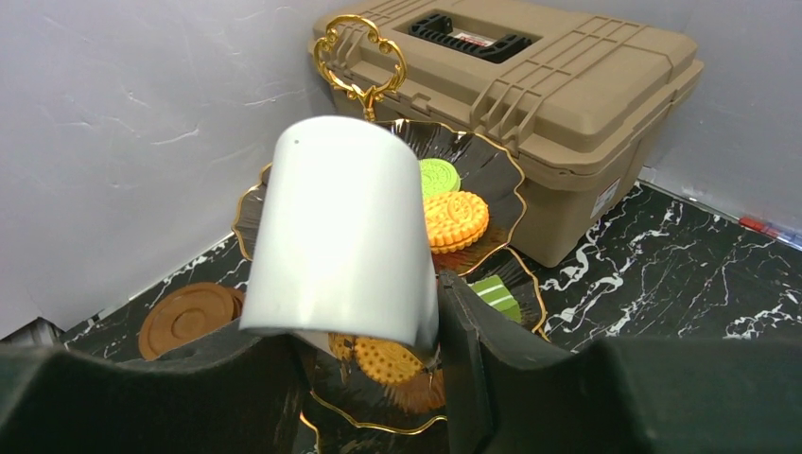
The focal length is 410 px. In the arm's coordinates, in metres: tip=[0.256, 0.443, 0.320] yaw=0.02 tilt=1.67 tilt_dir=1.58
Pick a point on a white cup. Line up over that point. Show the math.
White cup: at (341, 228)
Where the gripper would land: (380, 279)
Gap right in the image ~ 0.000 m
Gap up in the image ~ -0.021 m (measured in the arm's xy plane; from this camera angle, the point appears above the landing spot)
Image right, in the arm's axes = (cos(yaw), sin(yaw)) = (cos(0.02), sin(0.02)) = (1.000, 0.020)
Image up, in the arm's axes = (-sin(yaw), cos(yaw)) = (-0.020, 1.000)
Move = gap right * image right + gap up * image up = 0.000 * (1.000, 0.020) + (-0.021) * (-0.020, 1.000) = (0.000, -0.021) m
Target = tip + move = (0.256, 0.443) + (0.000, -0.021) = (0.256, 0.422) m
Length of the move = sqrt(0.000**2 + (-0.021)**2) = 0.021 m
Lined up before moving (within 0.02 m)? 0.021 >= 0.02, so no
